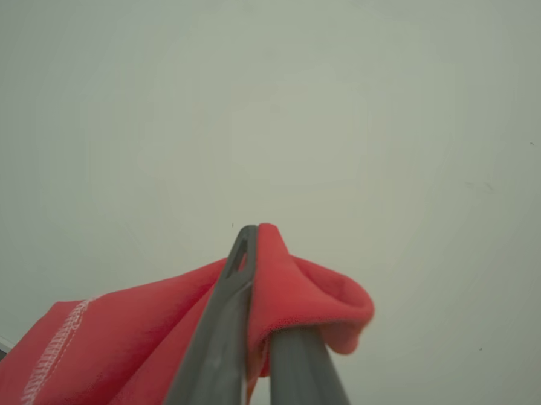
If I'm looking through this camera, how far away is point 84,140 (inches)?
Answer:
Maybe 26.7in.
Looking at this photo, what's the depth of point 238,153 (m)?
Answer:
It's about 0.623m away.
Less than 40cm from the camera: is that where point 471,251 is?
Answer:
no
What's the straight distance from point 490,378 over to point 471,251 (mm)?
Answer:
I get 264mm.
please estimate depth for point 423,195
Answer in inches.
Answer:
It's 22.1in away.
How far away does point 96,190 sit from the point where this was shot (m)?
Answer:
Around 0.676m.
